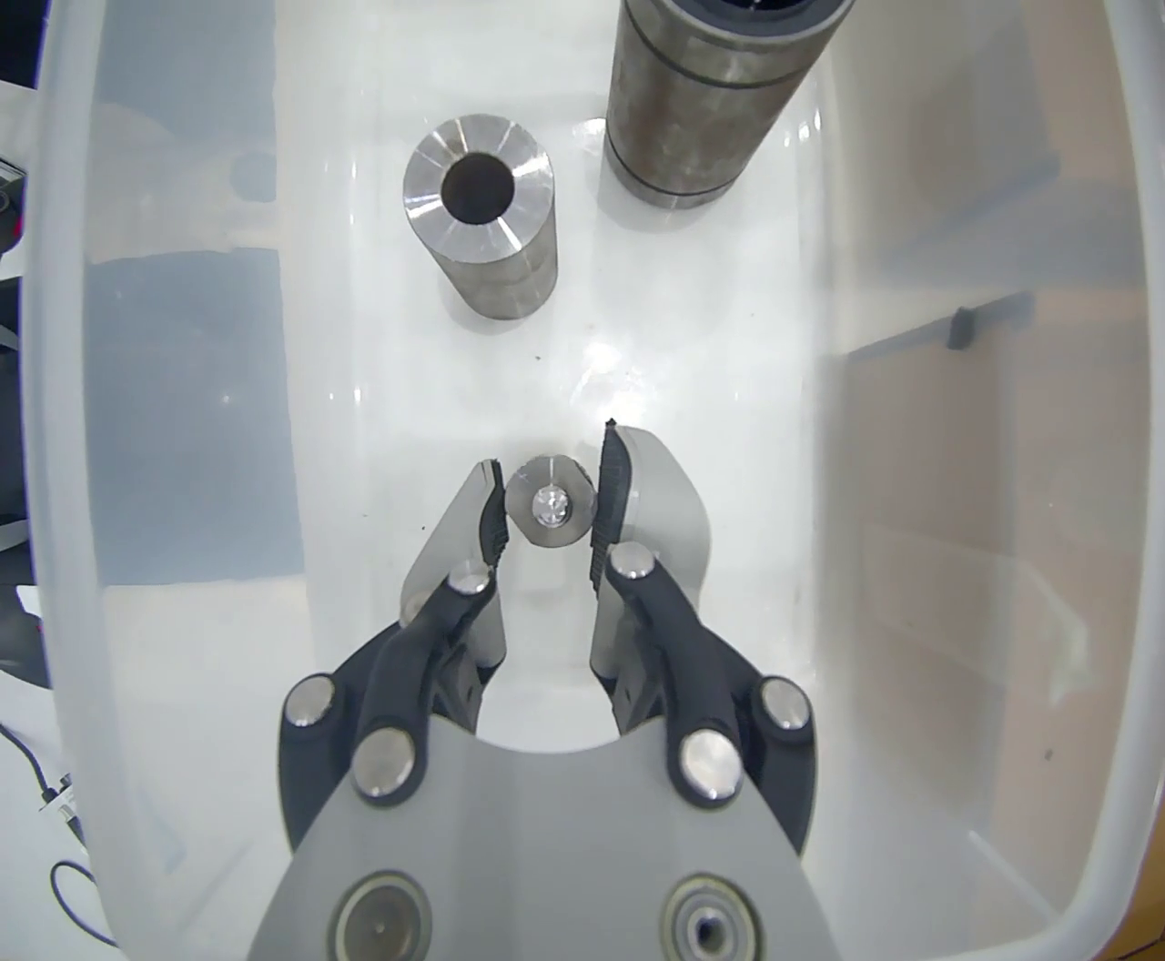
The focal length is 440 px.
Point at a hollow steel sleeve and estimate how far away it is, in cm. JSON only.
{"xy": [480, 219], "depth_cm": 11.4}
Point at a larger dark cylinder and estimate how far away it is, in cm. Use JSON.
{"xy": [701, 100], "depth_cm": 10.0}
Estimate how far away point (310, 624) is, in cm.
16.5
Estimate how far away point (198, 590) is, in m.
0.166
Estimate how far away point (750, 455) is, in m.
0.157
